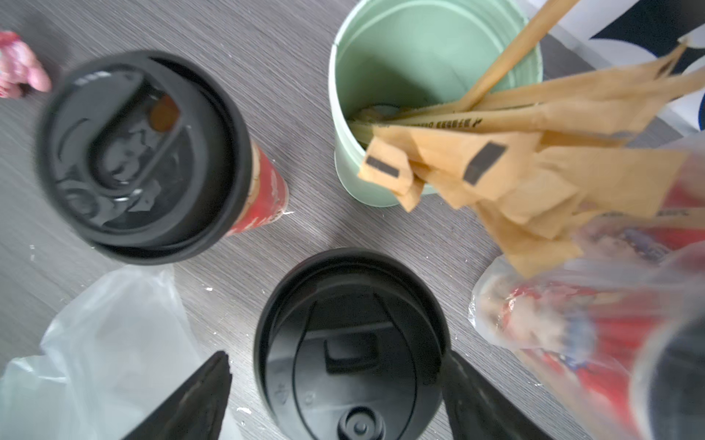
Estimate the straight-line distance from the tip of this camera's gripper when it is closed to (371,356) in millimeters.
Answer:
12

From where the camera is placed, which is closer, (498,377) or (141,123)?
(141,123)

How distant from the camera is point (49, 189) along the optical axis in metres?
0.099

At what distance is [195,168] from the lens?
0.099m

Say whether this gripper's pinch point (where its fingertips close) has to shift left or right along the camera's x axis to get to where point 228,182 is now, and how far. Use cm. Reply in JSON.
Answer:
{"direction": "left", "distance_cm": 5.0}

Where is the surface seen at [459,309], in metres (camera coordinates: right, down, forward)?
(0.137, 0.092, 0.279)

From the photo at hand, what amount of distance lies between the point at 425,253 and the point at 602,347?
0.153 meters

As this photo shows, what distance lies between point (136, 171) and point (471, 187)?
4.91 inches

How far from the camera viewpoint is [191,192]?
0.099 metres

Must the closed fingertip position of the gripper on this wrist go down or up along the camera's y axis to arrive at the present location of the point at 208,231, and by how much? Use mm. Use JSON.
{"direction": "up", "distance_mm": 47}

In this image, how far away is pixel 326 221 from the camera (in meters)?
0.277

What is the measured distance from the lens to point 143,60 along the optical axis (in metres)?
0.096

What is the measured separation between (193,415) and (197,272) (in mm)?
239

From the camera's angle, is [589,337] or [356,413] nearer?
[356,413]

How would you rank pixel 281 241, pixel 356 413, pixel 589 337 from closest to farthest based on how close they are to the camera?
pixel 356 413, pixel 589 337, pixel 281 241

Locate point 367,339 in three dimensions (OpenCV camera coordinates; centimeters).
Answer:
(1.1, 4.3, 9.8)

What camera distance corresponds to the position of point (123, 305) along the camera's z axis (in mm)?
279

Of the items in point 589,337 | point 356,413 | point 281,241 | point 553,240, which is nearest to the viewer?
point 553,240

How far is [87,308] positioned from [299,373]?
0.328 m

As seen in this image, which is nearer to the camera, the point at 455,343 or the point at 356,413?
the point at 356,413

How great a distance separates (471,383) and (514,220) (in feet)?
0.157

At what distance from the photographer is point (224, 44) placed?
0.912 feet

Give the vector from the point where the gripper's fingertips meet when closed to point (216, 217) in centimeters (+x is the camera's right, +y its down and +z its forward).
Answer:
(-5.6, -5.2, 1.6)

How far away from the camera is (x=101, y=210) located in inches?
3.96

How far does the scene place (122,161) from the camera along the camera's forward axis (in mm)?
102

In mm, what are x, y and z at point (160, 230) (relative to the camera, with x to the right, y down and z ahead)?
(-72, 3, 99)

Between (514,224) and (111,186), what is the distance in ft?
0.484
